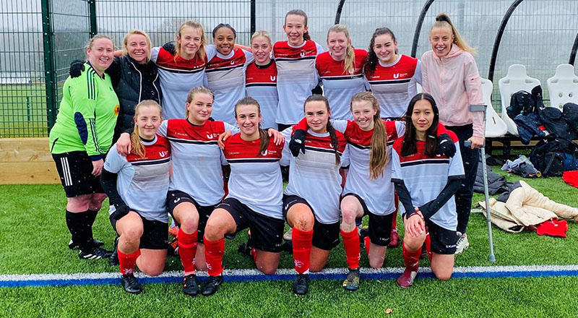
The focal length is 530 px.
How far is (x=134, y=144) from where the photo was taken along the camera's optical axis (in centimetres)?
368

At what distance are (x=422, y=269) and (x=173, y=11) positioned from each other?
4.74m

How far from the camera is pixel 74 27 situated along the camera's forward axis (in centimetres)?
693

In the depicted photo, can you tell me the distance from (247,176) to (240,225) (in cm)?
36

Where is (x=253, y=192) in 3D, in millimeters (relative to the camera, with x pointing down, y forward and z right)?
(241, 3834, -252)

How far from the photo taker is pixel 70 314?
3.29m

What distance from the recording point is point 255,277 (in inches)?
154

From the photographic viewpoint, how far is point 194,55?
14.8 ft

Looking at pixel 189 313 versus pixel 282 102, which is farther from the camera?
pixel 282 102

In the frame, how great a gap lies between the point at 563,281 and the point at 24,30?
6.57m

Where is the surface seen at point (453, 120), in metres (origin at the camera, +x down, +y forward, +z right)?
(-0.31, 4.29, 1.32)

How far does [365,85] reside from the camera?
464 centimetres

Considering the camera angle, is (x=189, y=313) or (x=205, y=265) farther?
(x=205, y=265)

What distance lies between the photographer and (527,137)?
801 centimetres

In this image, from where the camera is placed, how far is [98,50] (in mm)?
4016

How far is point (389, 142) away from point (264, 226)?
1.11 m

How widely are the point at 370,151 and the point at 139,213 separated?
5.61 feet

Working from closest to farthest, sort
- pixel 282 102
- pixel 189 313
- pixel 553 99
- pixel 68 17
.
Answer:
pixel 189 313
pixel 282 102
pixel 68 17
pixel 553 99

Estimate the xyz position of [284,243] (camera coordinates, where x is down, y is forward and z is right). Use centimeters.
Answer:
(73, 463, -4)

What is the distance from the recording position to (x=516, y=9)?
9.03 m

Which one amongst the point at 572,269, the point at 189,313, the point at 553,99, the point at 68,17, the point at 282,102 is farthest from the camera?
the point at 553,99

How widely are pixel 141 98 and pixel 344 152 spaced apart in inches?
68.1
